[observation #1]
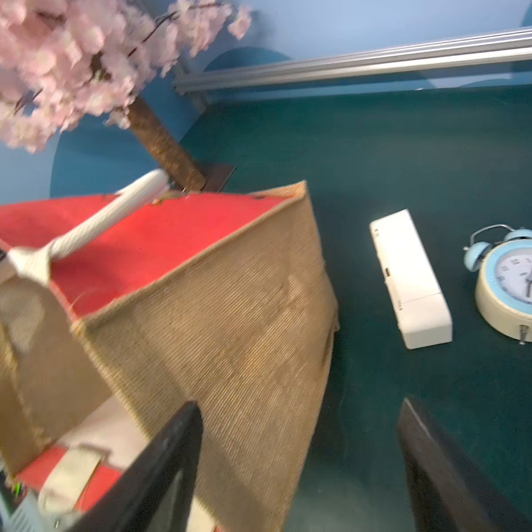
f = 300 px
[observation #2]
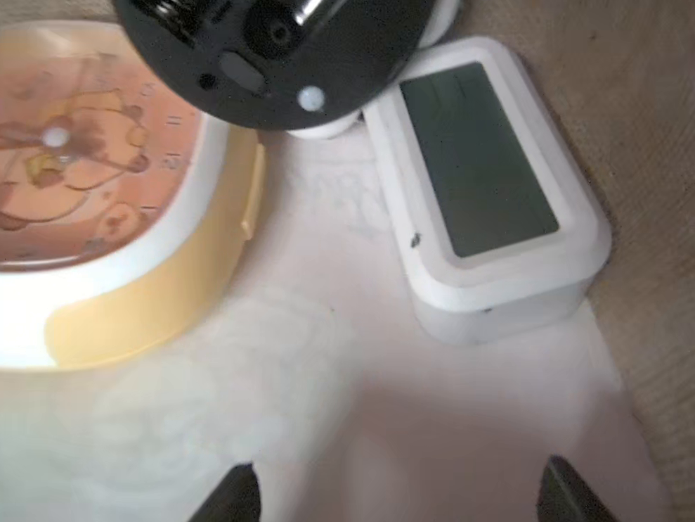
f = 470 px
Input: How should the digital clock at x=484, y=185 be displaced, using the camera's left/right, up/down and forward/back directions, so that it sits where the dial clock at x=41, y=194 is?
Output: Left 127 mm; down 3 mm; back 2 mm
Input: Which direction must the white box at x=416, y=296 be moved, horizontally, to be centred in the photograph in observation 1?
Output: Left
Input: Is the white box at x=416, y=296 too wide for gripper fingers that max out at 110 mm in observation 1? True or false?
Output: False
